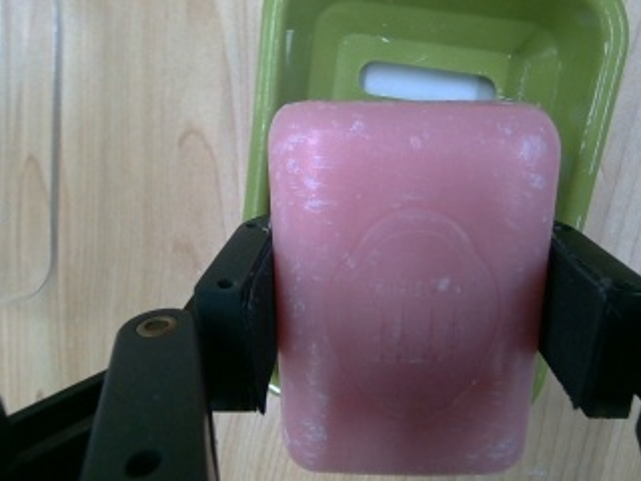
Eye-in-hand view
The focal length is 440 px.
<question>What's the range from the camera to the pink soap at (409,281)?</question>
<answer>About 7.3 centimetres</answer>
<question>What's the z-distance of the green dish at (597,111) from the camera?</question>
<answer>About 10.4 centimetres</answer>
<question>Is the spot at pixel (295,307) further away from the camera than the spot at pixel (27,283)? Return a boolean.</question>
<answer>False</answer>
<question>Report the depth value at the spot at pixel (209,53).</question>
<answer>About 15.6 centimetres</answer>
